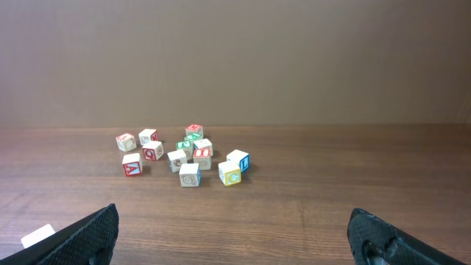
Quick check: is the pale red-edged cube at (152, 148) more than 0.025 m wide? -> Yes
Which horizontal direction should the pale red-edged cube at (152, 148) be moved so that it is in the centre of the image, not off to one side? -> Right
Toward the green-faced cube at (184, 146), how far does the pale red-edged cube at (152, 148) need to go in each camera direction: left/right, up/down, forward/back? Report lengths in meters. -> 0.065 m right, 0.005 m up, 0.003 m back
